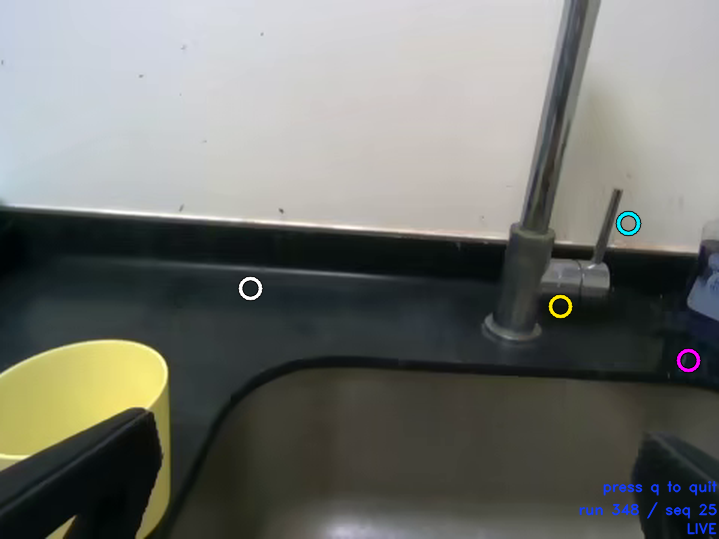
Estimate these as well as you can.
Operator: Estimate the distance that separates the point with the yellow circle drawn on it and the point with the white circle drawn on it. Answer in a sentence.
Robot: Straight-line distance, the point with the yellow circle drawn on it to the point with the white circle drawn on it: 29.6cm.
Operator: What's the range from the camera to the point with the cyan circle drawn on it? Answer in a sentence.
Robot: The point with the cyan circle drawn on it lies at roughly 47.9cm from the camera.
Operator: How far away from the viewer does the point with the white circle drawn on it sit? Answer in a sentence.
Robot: The point with the white circle drawn on it appears at a camera distance of 46.9cm.
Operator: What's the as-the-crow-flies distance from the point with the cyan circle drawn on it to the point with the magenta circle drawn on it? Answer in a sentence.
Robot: The point with the cyan circle drawn on it and the point with the magenta circle drawn on it sit about 15.0cm from each other.
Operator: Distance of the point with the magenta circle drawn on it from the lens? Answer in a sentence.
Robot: Relative to the camera, the point with the magenta circle drawn on it sits at a depth of 39.4cm.
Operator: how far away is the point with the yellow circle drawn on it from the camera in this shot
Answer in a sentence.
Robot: Measured from the camera, the point with the yellow circle drawn on it is 46.0cm away.
